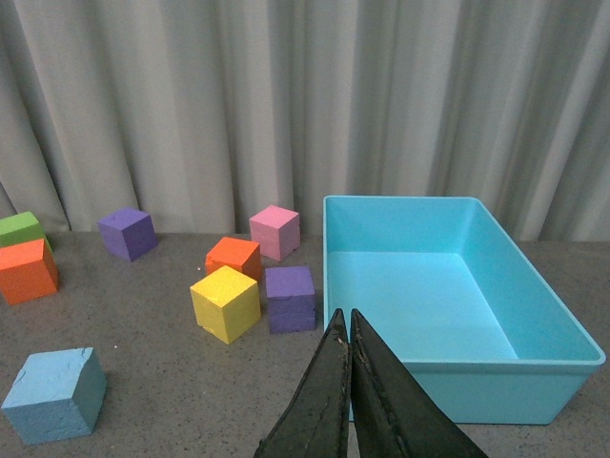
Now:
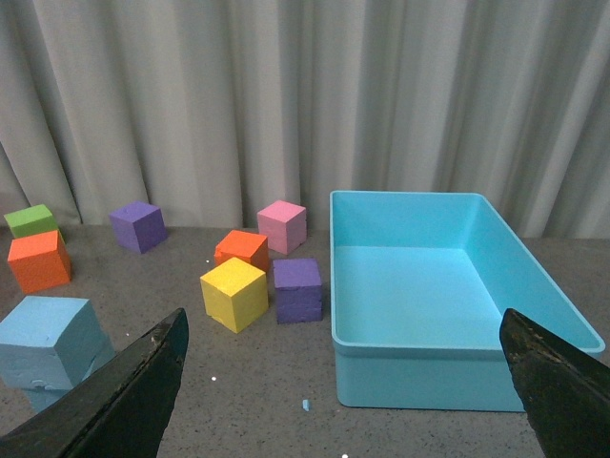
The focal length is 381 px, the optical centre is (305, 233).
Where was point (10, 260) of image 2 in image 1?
out of view
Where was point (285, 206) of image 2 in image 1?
[278, 211]
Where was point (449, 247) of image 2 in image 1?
[445, 252]
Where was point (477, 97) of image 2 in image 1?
[472, 100]
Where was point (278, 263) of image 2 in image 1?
[270, 272]
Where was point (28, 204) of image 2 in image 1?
[14, 211]
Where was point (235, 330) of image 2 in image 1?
[227, 341]
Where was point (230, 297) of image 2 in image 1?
[220, 308]
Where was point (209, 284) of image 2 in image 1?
[199, 295]
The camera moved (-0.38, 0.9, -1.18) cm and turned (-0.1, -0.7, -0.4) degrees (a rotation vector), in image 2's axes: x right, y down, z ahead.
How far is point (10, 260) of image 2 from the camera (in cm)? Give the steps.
Match in image 1: out of view, so can't triangulate
Estimated depth ≈ 51.6 cm
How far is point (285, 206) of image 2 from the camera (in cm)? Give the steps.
Match in image 1: (278, 211)
Lens distortion: small
Corrected for the turn = (278, 211) rotated by (0.1, 0.7, 0.4) degrees = (283, 210)
Parallax in y = 210 - 206 = 4 px, too small to triangulate
Estimated depth ≈ 64.9 cm
